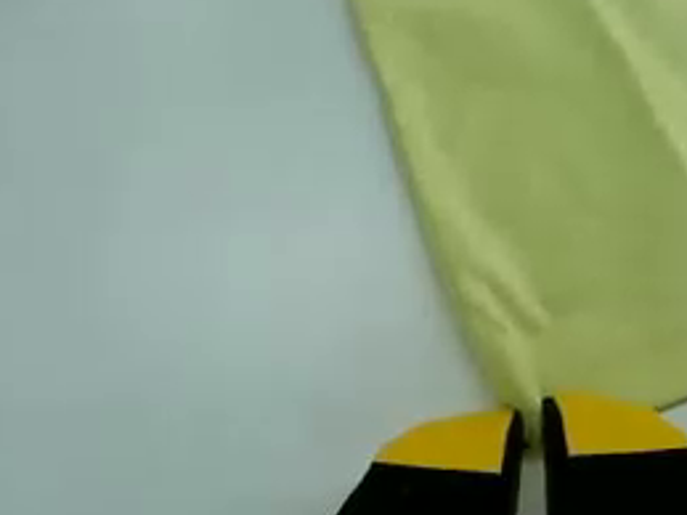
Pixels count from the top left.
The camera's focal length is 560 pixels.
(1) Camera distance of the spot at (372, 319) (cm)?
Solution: 14.4 cm.
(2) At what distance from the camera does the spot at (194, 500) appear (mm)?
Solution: 133 mm.
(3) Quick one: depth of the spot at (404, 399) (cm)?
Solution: 13.7 cm.
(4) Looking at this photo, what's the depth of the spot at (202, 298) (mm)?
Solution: 150 mm.
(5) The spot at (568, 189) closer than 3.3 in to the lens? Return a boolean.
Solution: False
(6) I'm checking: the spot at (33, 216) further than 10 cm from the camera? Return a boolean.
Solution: True
